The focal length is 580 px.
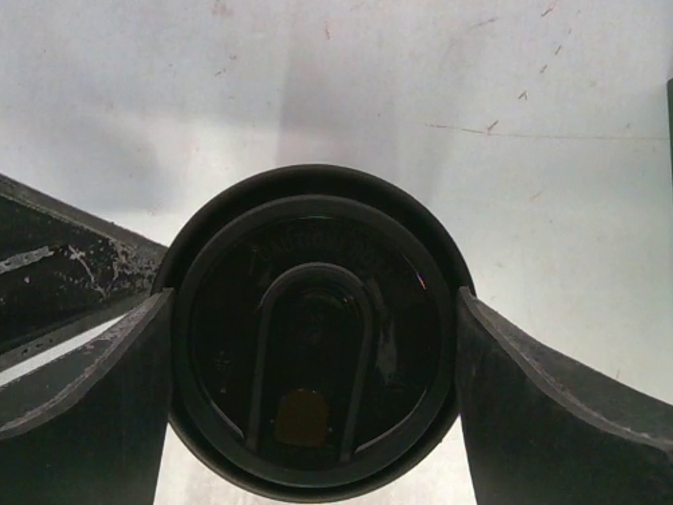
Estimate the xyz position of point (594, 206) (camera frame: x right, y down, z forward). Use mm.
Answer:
(117, -21, 265)

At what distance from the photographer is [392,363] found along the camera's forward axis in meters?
0.144

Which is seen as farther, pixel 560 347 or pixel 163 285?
pixel 560 347

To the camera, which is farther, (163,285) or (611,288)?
(611,288)

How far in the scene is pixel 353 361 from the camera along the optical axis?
0.143 metres

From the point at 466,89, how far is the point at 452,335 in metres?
0.159

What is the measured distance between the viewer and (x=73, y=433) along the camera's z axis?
0.082m

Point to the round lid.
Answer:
(312, 339)

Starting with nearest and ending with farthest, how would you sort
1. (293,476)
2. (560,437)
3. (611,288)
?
(560,437) < (293,476) < (611,288)

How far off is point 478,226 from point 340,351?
143 millimetres

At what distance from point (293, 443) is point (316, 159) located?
153mm

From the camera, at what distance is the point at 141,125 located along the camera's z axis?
269 millimetres

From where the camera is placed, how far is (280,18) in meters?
0.268

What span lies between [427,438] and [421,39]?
0.189 m

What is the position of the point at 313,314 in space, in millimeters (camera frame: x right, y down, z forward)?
(-6, 15, 143)

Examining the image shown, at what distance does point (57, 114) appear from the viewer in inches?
10.60

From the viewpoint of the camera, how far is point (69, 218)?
153mm

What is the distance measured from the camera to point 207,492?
26.8 centimetres
